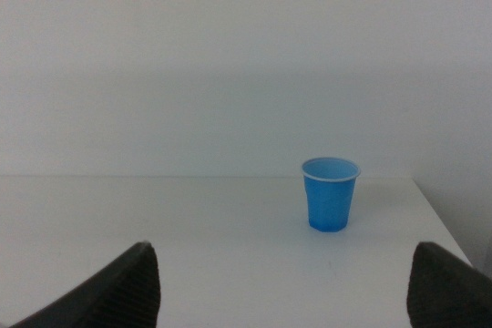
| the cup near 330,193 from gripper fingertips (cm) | 36.2 |
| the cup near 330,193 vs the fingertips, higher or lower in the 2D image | higher |
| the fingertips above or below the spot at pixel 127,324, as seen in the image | above |
